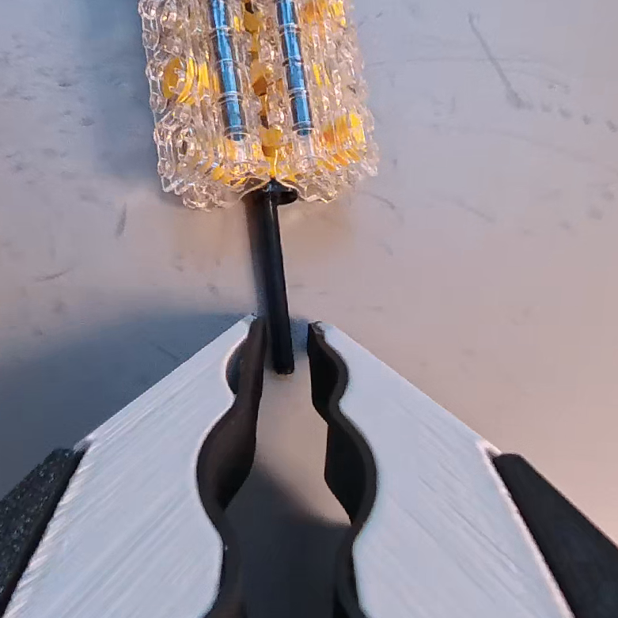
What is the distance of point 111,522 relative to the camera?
8.0 centimetres

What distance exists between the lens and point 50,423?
0.465 ft

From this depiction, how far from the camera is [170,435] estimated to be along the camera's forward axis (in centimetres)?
9.7

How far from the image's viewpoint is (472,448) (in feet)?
0.315

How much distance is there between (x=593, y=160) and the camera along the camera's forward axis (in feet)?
0.606

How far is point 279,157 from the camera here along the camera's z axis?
0.152 m

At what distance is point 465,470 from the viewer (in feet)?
0.299

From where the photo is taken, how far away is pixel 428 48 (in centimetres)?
19.0
